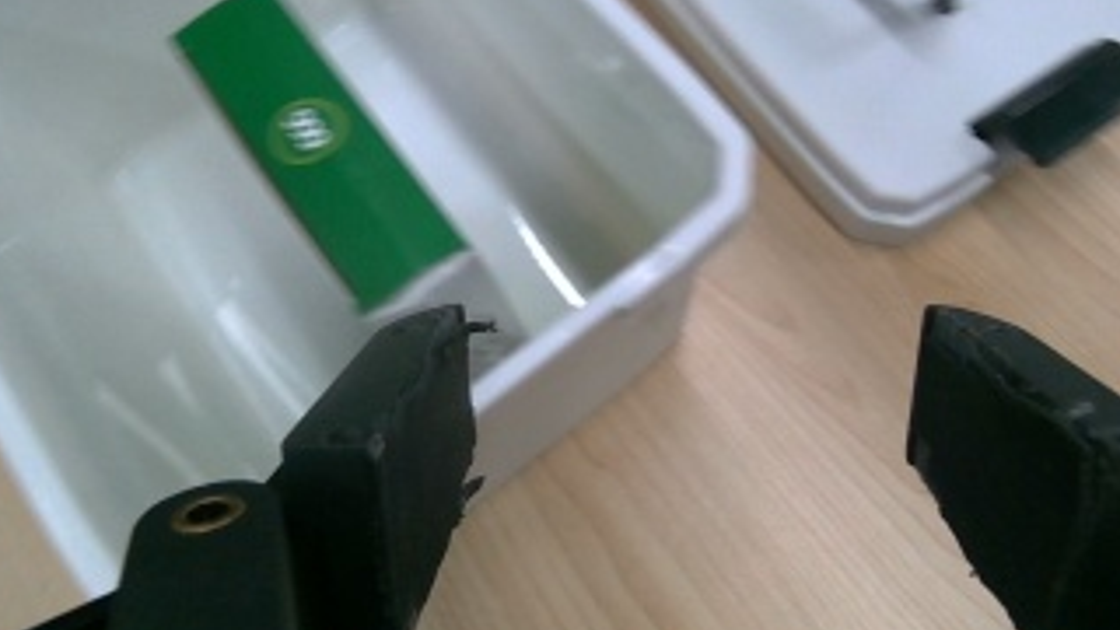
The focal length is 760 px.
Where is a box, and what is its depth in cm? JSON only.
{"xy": [663, 274], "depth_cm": 17.5}
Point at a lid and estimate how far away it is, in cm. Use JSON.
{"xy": [943, 57], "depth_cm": 30.8}
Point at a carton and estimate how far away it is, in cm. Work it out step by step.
Location: (316, 162)
Edges: (301, 223), (397, 153)
Apparent span = sqrt((397 - 301)**2 + (223 - 153)**2) = 119 px
Physical span ~ 2.5 cm
Distance = focal length * physical span / apparent span = 760 * 2.5 / 119 = 16.0 cm
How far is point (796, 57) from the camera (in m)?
0.311
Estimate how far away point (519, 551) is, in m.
0.278
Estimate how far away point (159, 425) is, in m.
0.273
